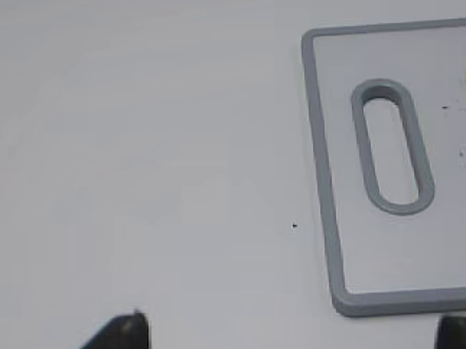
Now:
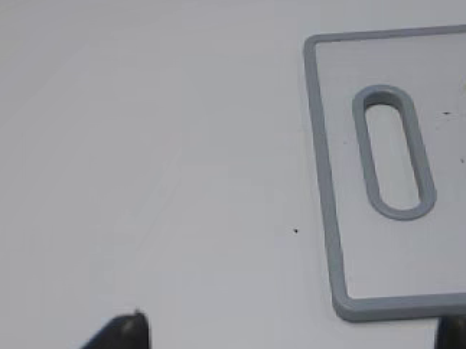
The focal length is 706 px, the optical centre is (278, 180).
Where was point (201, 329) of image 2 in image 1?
[199, 325]
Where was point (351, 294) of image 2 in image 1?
[349, 289]
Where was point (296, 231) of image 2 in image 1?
[294, 226]
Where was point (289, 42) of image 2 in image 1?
[288, 37]
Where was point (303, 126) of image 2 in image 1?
[301, 120]
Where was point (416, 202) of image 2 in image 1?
[414, 197]
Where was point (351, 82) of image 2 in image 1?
[349, 77]
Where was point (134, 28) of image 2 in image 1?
[132, 22]
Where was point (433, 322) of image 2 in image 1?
[433, 319]
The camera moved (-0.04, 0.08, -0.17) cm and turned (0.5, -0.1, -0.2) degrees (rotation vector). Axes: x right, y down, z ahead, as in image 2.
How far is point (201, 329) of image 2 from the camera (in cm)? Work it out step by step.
Match in image 1: (199, 325)
Lens distortion: small
Corrected for the turn = (199, 325) rotated by (-0.5, 0.1, 0.2) degrees = (200, 331)
Shift in y = 331 - 329 = 2 px, too small to triangulate
Depth ≈ 36.8 cm
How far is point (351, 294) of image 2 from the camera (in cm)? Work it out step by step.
Match in image 1: (349, 289)
Lens distortion: small
Corrected for the turn = (349, 289) rotated by (-0.5, 0.1, 0.2) degrees = (350, 296)
Shift in y = 296 - 294 = 2 px, too small to triangulate
Depth ≈ 37.1 cm
